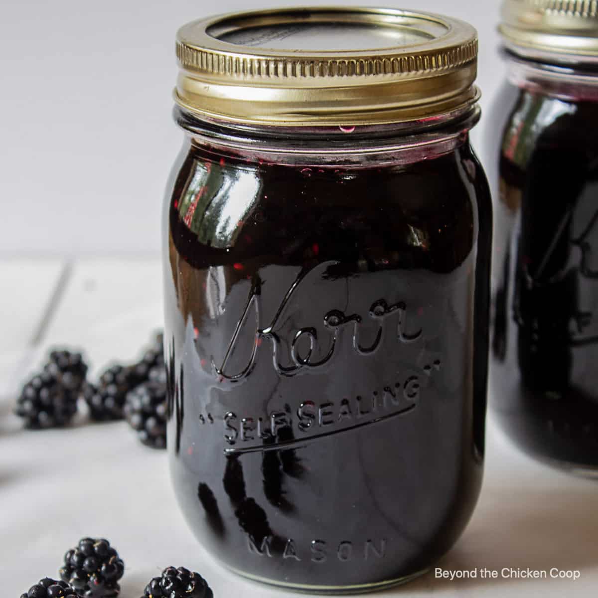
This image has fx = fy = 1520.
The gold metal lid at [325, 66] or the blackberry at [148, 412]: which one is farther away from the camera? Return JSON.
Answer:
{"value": "blackberry"}
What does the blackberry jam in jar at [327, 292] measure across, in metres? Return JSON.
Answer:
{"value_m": 0.076}
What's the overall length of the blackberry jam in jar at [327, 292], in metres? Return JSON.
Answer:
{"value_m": 0.139}
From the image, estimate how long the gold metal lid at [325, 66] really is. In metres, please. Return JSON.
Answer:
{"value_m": 0.068}
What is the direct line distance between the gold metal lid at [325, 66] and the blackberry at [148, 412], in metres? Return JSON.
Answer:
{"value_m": 0.163}
